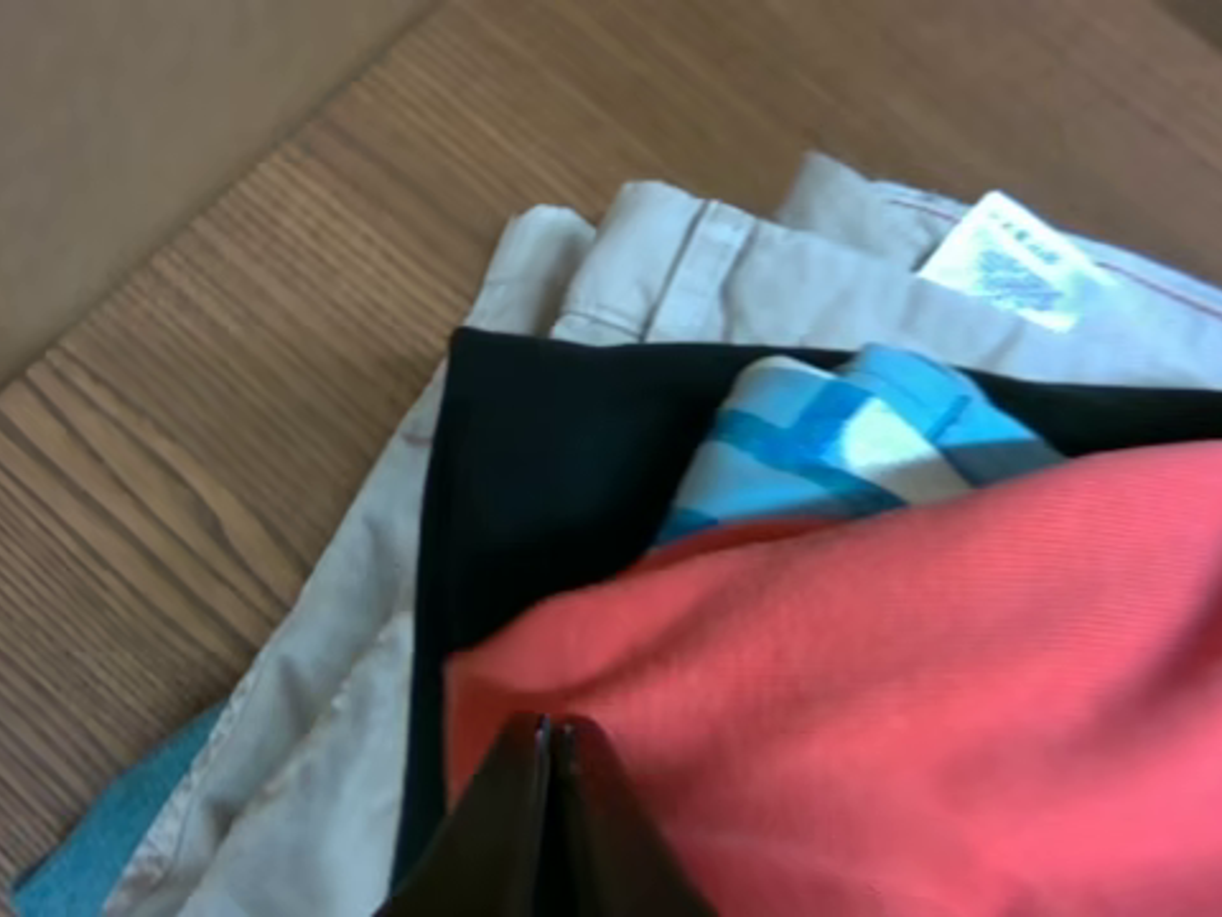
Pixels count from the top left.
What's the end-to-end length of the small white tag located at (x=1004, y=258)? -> 3.8 cm
